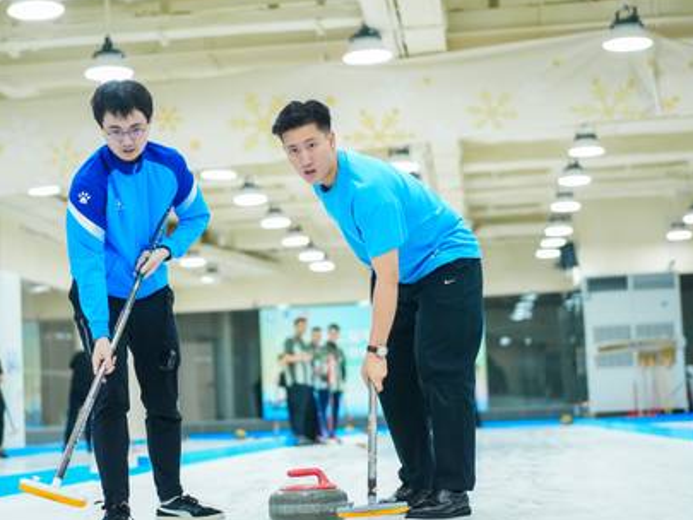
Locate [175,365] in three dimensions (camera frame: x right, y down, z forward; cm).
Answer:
(-52, 32, 385)

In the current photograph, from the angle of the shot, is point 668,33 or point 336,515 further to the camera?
point 668,33

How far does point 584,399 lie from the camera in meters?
26.0

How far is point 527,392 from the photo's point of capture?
27.0m

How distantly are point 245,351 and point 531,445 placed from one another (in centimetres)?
1908

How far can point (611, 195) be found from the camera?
73.8 feet

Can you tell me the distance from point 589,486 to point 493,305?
74.4 ft

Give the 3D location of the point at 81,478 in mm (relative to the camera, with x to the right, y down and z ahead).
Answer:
(-1602, 1318, 7559)

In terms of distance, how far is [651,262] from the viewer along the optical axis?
946 inches

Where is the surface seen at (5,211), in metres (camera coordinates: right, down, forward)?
(-5.18, -0.74, 19.05)

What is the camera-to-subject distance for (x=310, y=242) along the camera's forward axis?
24.6m

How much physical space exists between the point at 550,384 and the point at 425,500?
933 inches

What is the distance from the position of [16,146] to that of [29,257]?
11725 mm

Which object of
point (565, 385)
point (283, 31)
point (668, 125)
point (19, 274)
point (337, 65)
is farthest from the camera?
point (565, 385)

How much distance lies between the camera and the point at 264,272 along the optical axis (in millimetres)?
27974

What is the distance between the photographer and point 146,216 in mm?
3779

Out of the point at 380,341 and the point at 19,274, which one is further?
the point at 19,274

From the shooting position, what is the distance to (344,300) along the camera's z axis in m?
28.2

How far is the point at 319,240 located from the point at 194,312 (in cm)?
405

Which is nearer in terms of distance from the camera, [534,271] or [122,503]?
[122,503]

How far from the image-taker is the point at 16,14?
8287 mm

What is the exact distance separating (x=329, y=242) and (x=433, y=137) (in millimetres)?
17095

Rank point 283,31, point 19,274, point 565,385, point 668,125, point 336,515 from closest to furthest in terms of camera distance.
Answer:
point 336,515
point 283,31
point 668,125
point 19,274
point 565,385
